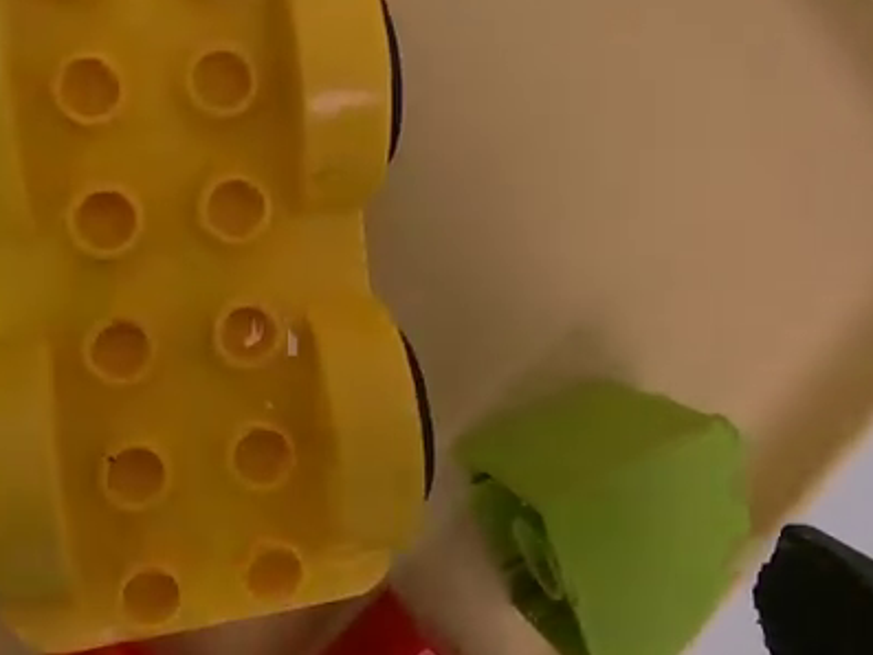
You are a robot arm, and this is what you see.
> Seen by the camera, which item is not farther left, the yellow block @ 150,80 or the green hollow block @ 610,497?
the green hollow block
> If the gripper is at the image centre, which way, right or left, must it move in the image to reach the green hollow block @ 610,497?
right
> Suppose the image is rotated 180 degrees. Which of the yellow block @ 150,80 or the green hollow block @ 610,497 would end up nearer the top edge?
the green hollow block
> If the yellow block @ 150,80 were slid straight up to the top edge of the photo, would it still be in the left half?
yes
